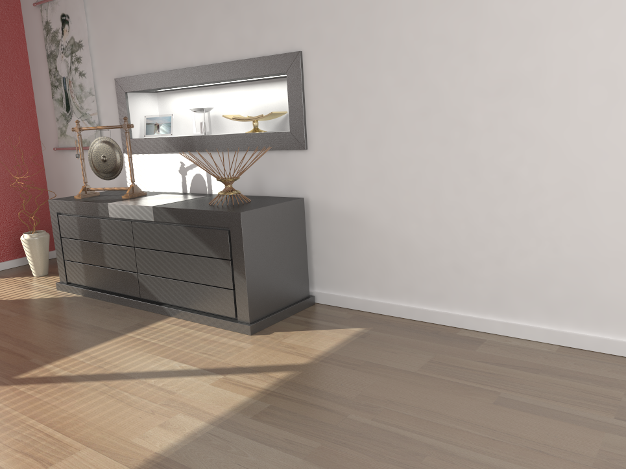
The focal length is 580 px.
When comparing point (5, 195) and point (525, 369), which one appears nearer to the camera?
point (525, 369)

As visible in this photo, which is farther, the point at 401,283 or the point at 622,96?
the point at 401,283

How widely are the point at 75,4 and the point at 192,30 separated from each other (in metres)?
1.18

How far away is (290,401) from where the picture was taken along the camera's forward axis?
6.95 feet

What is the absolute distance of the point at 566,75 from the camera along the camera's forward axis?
2295 mm

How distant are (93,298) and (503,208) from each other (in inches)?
97.8

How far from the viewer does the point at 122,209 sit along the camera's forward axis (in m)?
3.25

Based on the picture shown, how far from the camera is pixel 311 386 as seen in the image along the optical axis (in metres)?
2.23

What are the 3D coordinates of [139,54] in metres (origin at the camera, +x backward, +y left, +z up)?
(-3.75, 1.13, 1.18)

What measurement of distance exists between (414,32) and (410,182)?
2.26 ft

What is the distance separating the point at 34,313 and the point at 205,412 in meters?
1.77

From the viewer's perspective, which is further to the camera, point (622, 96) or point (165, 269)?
point (165, 269)

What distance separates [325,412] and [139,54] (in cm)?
276

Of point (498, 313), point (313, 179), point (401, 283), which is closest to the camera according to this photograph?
point (498, 313)

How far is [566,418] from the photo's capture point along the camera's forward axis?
75.2 inches

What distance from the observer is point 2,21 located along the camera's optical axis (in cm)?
435

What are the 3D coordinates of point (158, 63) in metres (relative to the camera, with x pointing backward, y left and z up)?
(-3.67, 0.99, 1.10)

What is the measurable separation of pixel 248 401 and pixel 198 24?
2.30 metres

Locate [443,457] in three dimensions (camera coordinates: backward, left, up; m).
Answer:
(-1.73, -0.39, -0.67)

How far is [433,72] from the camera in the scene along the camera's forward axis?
2.61 metres

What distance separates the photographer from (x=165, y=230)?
120 inches

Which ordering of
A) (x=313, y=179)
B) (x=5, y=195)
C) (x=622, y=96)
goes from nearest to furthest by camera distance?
(x=622, y=96), (x=313, y=179), (x=5, y=195)

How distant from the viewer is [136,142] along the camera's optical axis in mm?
3915
